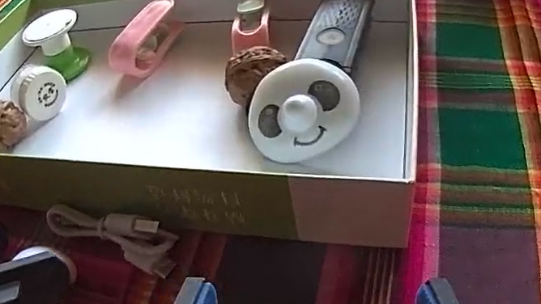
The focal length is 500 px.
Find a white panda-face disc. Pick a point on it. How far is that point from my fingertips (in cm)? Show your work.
Where the fingertips would meet: at (315, 303), depth ~ 12.9 cm
White panda-face disc: at (304, 110), depth ~ 18.2 cm
Forward = object depth - fingertip depth = 18.2 - 12.9 = 5.3 cm
Right of the fingertips ~ -0.4 cm
Down from the fingertips ~ -5.7 cm
Distance = sqrt(forward**2 + right**2 + down**2) = sqrt(5.3**2 + (-0.4)**2 + (-5.7)**2) = 7.8 cm
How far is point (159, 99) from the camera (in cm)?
23.4
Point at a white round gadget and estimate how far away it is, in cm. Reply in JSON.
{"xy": [38, 88], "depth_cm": 21.9}
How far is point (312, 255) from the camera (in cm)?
17.0
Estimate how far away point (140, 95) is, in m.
0.237
